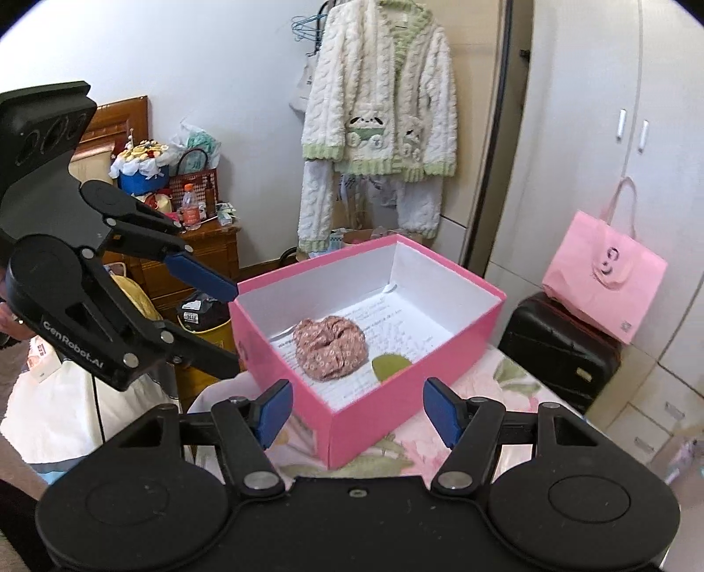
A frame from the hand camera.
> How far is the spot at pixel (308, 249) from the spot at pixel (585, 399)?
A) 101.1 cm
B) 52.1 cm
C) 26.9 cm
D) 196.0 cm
A
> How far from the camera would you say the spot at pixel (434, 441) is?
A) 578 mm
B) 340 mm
B
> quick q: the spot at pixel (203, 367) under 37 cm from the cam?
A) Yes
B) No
A
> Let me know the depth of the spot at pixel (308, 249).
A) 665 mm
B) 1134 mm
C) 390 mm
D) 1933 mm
B
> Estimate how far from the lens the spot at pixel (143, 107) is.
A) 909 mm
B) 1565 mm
A
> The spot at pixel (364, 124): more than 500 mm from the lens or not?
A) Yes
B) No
A
